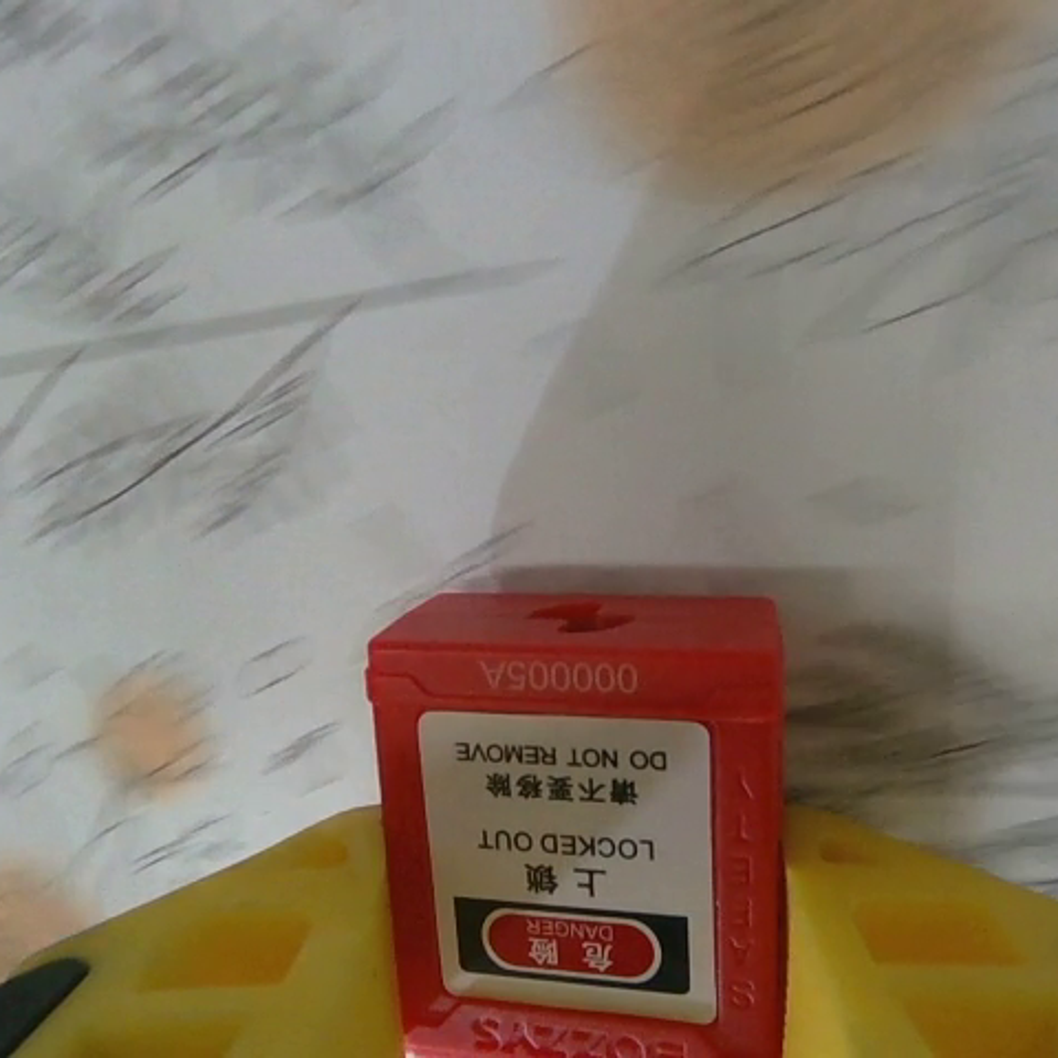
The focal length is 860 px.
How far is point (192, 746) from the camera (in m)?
0.116
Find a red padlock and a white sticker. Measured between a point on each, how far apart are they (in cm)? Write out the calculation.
Red padlock: at (578, 750), depth ≈ 7.8 cm
White sticker: at (569, 821), depth ≈ 8.0 cm
Gap in the image plane ≈ 0.7 cm
Depth gap = 8.0 − 7.8 = 0.2 cm
Straight-line distance = √(gap in the image plane² + depth gap²) = √(0.7² + 0.2²) = 0.7 cm
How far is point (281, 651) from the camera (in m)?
0.110
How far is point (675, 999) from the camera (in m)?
0.080
